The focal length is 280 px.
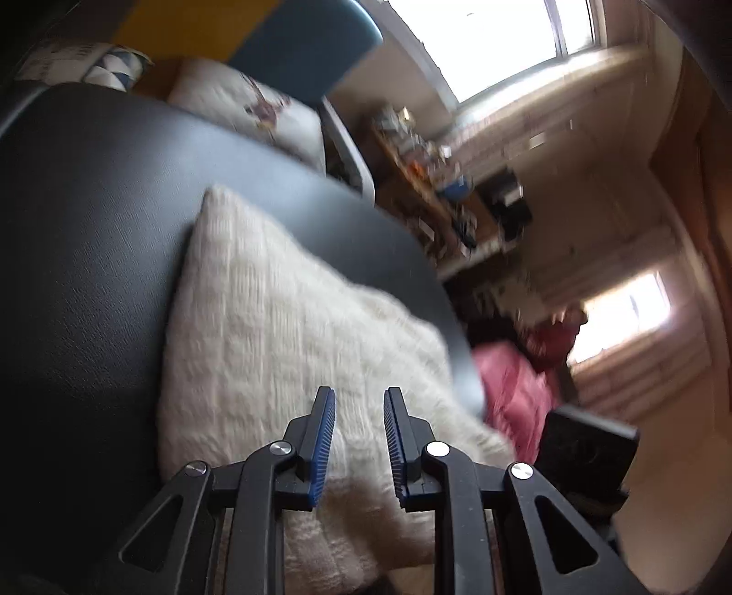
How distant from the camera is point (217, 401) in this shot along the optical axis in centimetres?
11.8

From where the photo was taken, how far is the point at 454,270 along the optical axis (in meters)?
2.264

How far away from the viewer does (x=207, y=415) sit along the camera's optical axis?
0.112 meters

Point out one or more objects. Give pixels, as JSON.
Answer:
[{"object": "black table", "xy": [92, 275]}]

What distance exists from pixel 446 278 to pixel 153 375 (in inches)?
96.74

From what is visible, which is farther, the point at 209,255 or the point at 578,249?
the point at 578,249

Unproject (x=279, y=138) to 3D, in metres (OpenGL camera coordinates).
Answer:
(-0.200, 0.440, -0.566)

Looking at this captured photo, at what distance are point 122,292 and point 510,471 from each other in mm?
223

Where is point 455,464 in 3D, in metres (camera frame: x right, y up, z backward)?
(0.027, -0.041, -0.068)

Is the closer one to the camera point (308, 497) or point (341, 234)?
point (308, 497)

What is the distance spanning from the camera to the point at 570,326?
66.23 inches

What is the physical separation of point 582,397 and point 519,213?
6.201 ft

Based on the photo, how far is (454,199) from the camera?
5.824 ft

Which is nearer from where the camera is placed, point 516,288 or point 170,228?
point 170,228

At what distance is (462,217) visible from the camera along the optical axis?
1.609m

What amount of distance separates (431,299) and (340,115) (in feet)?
3.364

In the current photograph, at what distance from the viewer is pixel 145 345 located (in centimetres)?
13.9

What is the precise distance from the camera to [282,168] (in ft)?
1.178
